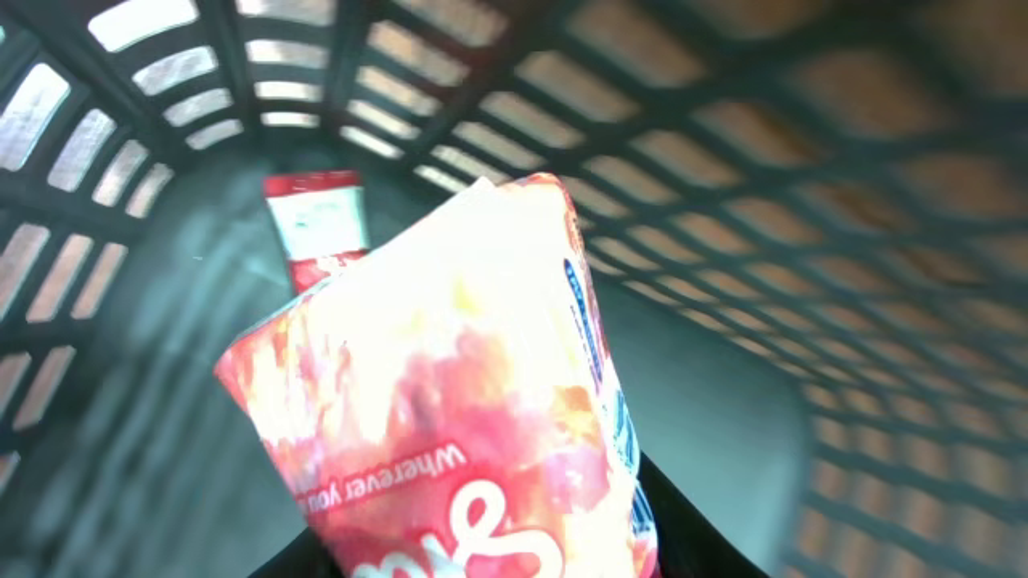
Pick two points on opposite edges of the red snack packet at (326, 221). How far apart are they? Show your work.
Actual size ≈ 3.3 cm
Endpoints: (281, 236), (362, 210)
Size in the image = √((362 - 281)² + (236 - 210)²) = 85 px
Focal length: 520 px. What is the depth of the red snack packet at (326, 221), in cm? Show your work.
Depth = focal length × actual size / size in the image = 520 × 3.3 / 85 = 20.2 cm
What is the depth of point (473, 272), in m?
0.068
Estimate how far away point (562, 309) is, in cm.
6.7
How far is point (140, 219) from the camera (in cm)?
17.2
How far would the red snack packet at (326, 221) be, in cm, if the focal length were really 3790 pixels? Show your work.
Depth = focal length × actual size / size in the image = 3790 × 3.3 / 85 = 147.1 cm
